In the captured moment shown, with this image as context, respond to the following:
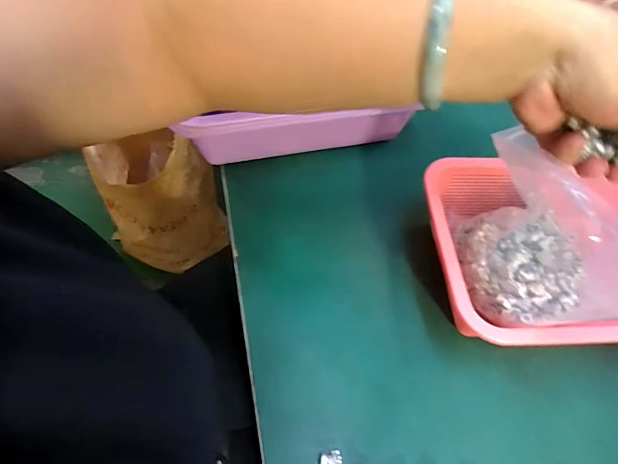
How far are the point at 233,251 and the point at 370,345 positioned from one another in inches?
6.49

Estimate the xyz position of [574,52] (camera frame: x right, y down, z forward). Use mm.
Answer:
(132, -89, 183)

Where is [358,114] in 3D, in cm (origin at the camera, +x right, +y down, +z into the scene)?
(5.3, -12.2, 39.5)

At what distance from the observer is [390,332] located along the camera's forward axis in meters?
0.360

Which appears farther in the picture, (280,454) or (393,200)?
(393,200)

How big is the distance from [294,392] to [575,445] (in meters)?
0.249

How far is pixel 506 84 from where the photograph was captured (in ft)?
0.682

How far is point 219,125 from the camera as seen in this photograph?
1.191 feet

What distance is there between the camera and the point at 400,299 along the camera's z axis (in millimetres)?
381

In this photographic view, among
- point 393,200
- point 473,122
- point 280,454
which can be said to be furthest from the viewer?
point 473,122

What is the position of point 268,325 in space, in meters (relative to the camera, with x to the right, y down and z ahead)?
(-0.037, 0.088, 0.352)

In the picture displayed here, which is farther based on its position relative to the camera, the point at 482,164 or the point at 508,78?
the point at 482,164

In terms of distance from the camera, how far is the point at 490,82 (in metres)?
0.208

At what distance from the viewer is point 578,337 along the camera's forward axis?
285mm

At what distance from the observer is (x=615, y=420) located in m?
0.316

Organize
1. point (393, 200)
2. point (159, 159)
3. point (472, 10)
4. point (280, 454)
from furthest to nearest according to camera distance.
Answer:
point (159, 159) → point (393, 200) → point (280, 454) → point (472, 10)

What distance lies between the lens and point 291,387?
321mm

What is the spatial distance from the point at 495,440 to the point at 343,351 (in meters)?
0.148

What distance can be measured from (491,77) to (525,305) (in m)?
0.205

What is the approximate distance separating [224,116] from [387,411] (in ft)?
1.001

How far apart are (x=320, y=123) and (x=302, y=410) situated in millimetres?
273

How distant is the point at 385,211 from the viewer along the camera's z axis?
43.3cm
